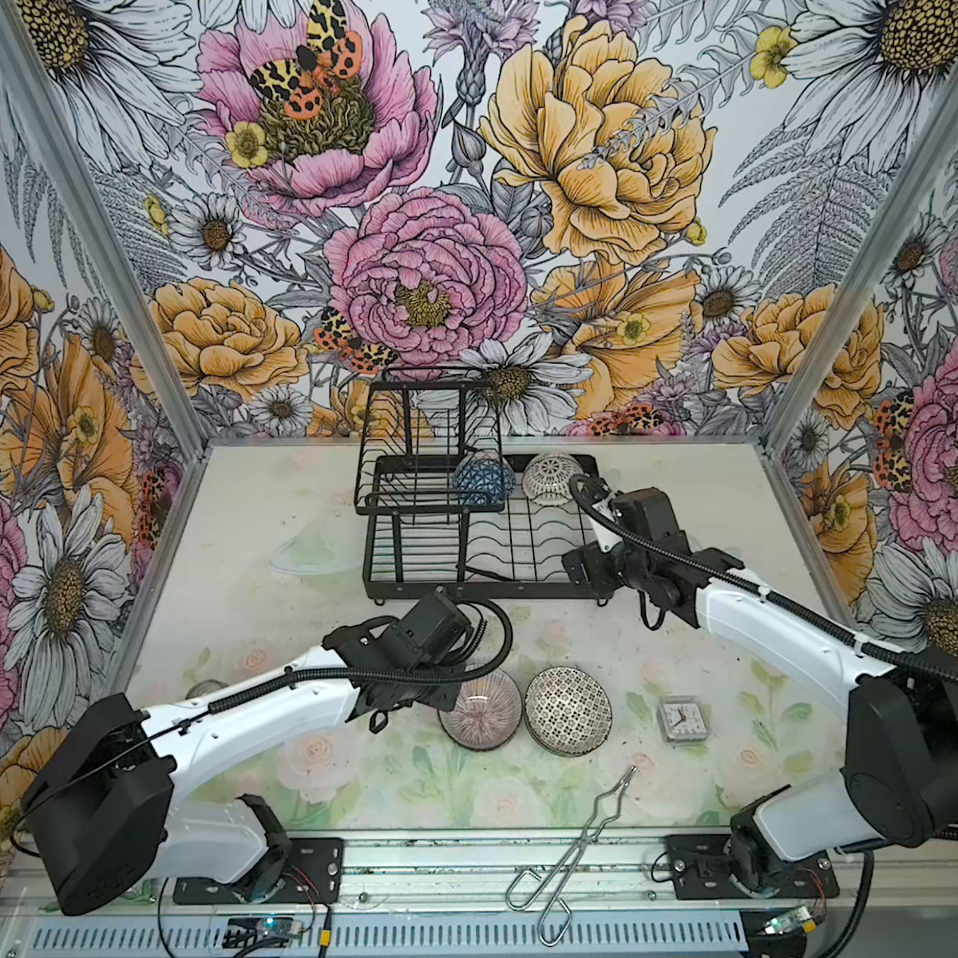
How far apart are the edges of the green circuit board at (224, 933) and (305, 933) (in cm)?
11.2
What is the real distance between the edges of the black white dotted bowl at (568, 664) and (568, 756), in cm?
12.0
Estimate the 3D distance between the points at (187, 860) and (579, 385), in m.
0.96
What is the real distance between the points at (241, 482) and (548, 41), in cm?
86.9
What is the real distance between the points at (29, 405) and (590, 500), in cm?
74.9
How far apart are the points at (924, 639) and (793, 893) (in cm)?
41.5
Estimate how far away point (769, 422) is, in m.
1.26
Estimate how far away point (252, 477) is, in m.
1.19
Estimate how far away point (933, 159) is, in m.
0.84
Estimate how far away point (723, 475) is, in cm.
120.3
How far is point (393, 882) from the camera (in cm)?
74.8
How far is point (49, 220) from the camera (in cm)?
83.8
